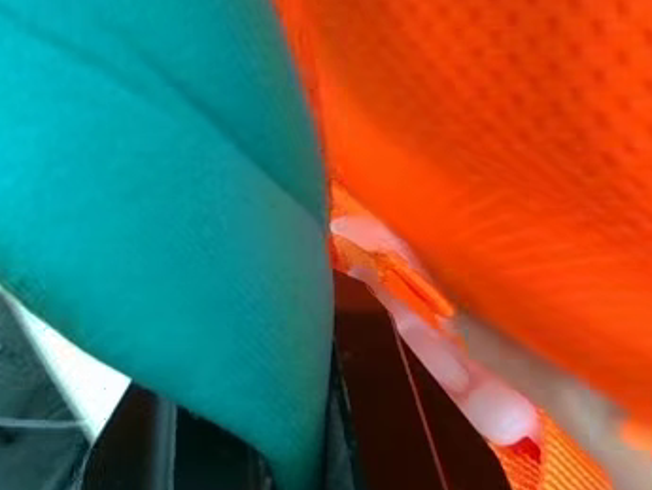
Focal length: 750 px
How far is the point at (390, 417) located from the point at (651, 120) in meters?
Answer:
0.100m
Camera-wise, the point at (308, 485) or the point at (651, 120), which is closer?
Answer:
The point at (308, 485)
How far from the camera would you say the point at (647, 169) is in meters?
Answer:
0.150m
Depth reading at the point at (431, 0) in meters?
Answer:
0.160m
In this picture, how far from the camera is the point at (390, 417) in meters?
Answer:
0.064m
Find the depth of the point at (341, 462). Report lengths in meters.
Answer:
0.062m
What is the depth value of the point at (180, 422) in meters?
Answer:
0.061m
